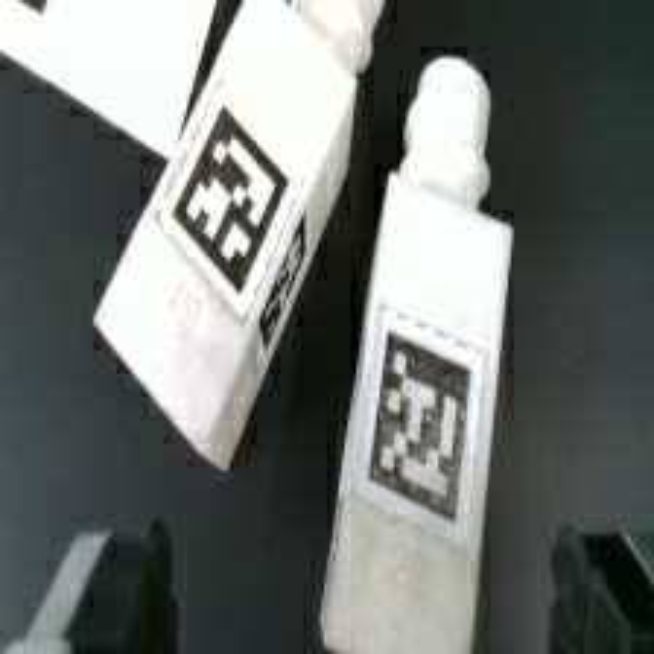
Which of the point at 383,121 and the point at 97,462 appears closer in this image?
the point at 97,462

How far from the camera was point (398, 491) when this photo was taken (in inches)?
3.82

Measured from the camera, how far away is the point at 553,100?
0.149 meters

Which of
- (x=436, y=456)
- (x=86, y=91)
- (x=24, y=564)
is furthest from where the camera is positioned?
(x=86, y=91)

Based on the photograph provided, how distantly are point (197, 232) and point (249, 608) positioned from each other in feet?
0.187

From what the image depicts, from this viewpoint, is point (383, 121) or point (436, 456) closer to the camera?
point (436, 456)

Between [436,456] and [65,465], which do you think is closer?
[436,456]

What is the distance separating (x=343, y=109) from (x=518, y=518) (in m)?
0.079

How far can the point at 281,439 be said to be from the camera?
5.04 inches

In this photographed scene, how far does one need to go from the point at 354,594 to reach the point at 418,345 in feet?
0.108

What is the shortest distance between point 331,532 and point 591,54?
0.122 m

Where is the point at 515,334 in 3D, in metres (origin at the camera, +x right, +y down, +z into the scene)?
(0.054, 0.002, 0.137)

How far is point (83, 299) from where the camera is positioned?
0.131m

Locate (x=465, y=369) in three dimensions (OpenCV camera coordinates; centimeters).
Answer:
(3.0, 0.6, 10.2)

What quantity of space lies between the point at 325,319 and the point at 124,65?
2.98 inches

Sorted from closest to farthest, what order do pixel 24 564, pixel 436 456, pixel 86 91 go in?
pixel 436 456, pixel 24 564, pixel 86 91

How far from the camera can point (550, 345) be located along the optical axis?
137 millimetres

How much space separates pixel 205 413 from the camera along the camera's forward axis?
0.099 meters

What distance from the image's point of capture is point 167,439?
12.7cm

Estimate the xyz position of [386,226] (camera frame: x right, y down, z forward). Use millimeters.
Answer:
(13, -12, 107)

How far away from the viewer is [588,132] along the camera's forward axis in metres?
0.148

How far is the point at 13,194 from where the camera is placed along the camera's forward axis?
13.5 centimetres

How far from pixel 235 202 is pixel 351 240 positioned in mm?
43
